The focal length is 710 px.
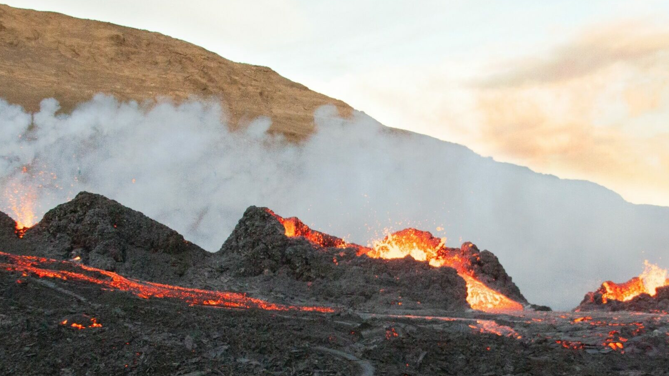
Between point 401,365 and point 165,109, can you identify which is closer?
point 401,365

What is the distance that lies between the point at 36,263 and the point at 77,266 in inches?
61.5

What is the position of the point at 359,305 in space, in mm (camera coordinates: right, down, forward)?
(767, 3444, 20909)

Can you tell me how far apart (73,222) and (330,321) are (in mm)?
11382

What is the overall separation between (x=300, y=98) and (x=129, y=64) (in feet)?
58.1

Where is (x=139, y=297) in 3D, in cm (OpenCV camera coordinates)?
(-352, 199, 1349)

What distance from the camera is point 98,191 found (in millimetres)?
53761

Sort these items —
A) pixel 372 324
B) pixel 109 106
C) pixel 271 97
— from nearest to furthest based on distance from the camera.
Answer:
pixel 372 324
pixel 109 106
pixel 271 97

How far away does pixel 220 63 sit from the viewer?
78.1 m

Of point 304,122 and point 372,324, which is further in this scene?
point 304,122

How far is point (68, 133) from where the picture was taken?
5788 cm

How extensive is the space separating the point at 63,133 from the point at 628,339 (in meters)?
52.4

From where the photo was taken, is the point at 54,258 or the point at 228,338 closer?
the point at 228,338

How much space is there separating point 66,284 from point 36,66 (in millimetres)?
57965

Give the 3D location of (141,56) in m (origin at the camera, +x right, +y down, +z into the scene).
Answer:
(-19.09, -13.18, 73.03)

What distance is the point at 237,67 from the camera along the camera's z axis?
3119 inches

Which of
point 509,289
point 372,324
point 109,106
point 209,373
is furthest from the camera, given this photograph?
point 109,106

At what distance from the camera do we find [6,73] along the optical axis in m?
61.3

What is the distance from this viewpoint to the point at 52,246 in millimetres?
21393

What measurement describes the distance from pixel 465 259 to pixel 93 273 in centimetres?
1639

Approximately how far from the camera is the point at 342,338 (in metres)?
12.4

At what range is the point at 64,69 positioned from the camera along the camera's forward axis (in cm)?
6621

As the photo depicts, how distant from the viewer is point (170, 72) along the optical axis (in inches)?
2870
